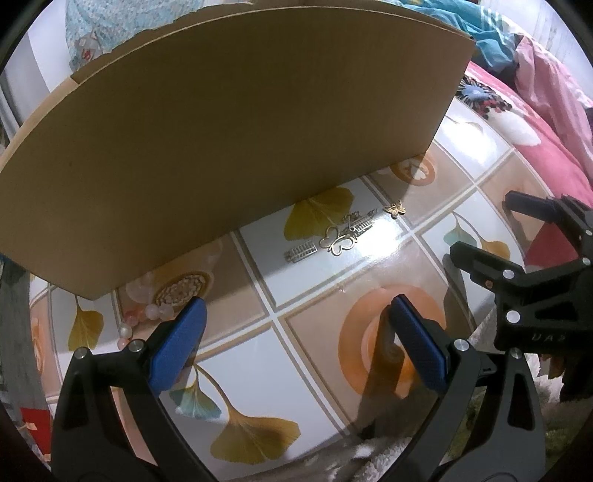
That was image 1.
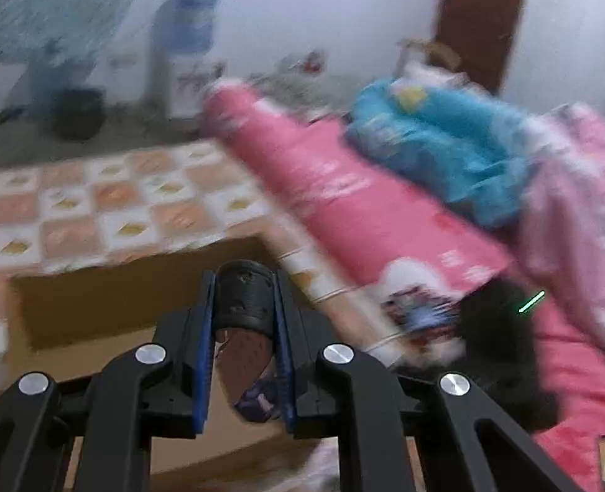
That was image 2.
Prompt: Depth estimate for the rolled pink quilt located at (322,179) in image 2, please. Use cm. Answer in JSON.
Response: {"result_cm": 75.2}

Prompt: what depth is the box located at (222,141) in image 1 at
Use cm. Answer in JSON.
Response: {"result_cm": 7.6}

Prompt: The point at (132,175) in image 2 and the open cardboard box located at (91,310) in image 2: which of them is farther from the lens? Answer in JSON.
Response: {"result": "point at (132,175) in image 2"}

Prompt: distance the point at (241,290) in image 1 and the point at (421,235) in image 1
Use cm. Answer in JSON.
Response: {"result_cm": 11.6}

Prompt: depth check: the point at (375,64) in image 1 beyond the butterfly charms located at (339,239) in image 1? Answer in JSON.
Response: {"result": false}

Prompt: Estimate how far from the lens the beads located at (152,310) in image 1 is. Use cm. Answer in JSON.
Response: {"result_cm": 10.5}

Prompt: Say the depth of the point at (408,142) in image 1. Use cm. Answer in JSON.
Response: {"result_cm": 14.1}

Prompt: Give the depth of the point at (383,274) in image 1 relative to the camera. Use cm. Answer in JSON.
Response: {"result_cm": 12.2}

